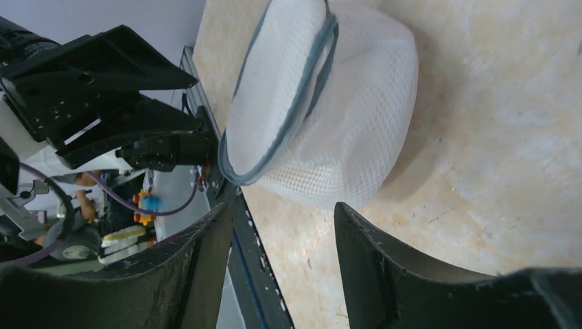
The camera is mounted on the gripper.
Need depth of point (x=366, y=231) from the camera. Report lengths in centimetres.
about 10.2 cm
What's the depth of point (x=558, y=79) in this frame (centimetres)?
about 15.9 cm
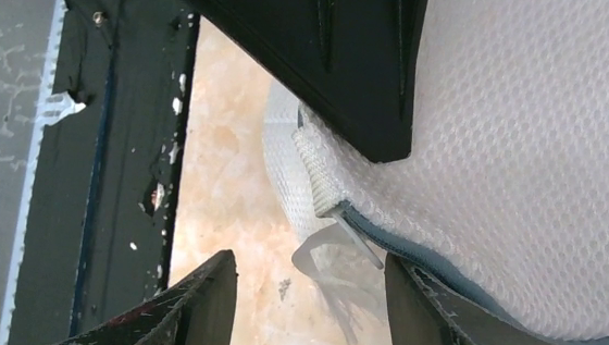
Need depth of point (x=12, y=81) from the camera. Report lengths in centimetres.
about 37.5 cm
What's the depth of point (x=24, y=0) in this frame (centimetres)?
about 39.1 cm
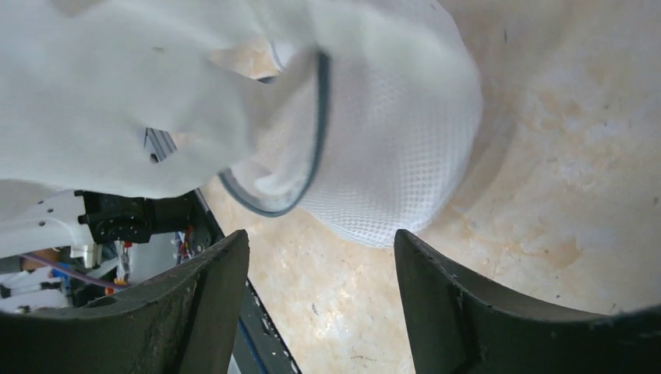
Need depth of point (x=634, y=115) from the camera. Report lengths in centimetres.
about 15.4 cm
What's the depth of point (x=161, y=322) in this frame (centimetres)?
about 7.0 cm
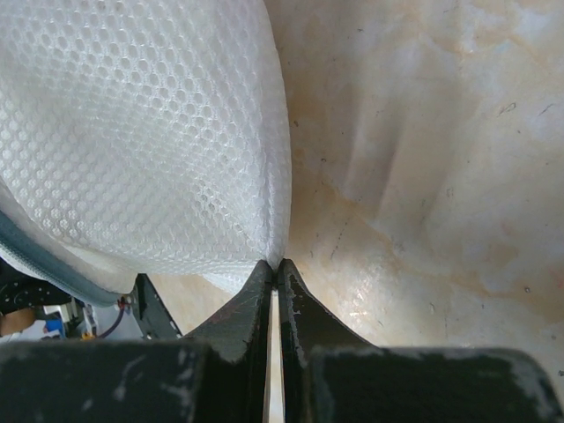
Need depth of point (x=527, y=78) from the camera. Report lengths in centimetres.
about 9.3 cm
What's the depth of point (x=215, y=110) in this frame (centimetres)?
about 15.9 cm
